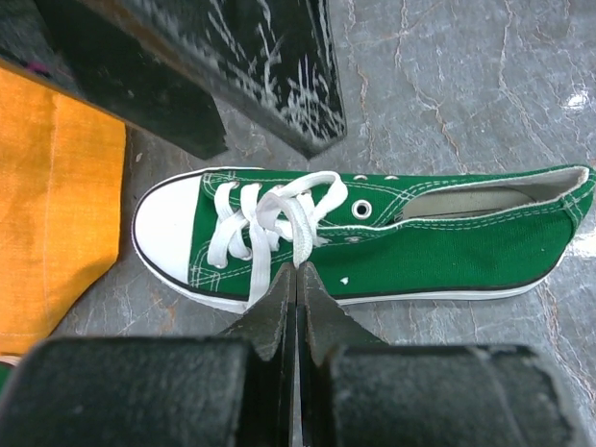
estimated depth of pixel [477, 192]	17.5 centimetres
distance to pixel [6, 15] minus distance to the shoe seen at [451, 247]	-8.7 centimetres
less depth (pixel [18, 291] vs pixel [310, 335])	pixel [310, 335]
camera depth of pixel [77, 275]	26.2 centimetres
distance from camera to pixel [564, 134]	22.8 centimetres
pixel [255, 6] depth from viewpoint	7.1 centimetres
